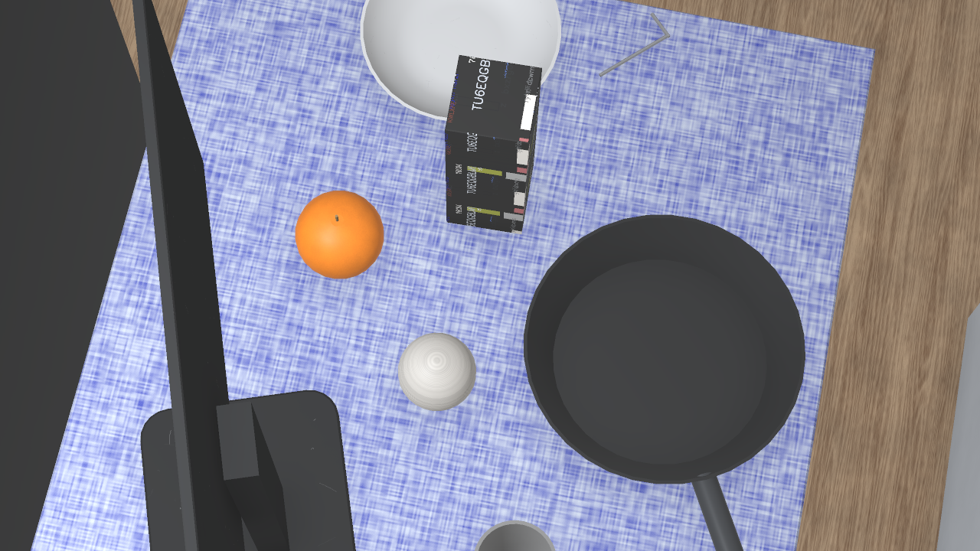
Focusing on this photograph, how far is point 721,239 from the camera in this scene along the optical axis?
5.705ft

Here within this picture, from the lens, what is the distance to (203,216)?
5.138 feet

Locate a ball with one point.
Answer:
(436, 371)

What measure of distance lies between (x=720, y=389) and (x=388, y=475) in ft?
0.971

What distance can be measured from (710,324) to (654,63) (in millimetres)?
256

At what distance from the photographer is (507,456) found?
5.618 ft

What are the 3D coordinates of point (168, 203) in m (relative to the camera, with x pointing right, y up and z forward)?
(-0.208, 0.046, 1.291)

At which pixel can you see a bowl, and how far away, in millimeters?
(445,30), 1839 millimeters

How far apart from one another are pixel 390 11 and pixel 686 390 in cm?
44.1

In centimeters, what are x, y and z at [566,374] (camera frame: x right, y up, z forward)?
(6.7, -8.6, 173.3)

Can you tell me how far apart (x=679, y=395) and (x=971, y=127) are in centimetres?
99.2

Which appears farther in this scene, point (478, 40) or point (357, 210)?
point (478, 40)

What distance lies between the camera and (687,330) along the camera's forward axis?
174.8cm

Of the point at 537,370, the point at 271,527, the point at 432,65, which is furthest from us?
the point at 432,65

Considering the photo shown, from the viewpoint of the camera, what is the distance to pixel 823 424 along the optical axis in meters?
2.429

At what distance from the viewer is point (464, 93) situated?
1596mm

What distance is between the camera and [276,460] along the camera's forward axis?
1698 millimetres

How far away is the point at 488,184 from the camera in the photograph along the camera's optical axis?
5.506 feet

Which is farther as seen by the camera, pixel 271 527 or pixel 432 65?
pixel 432 65
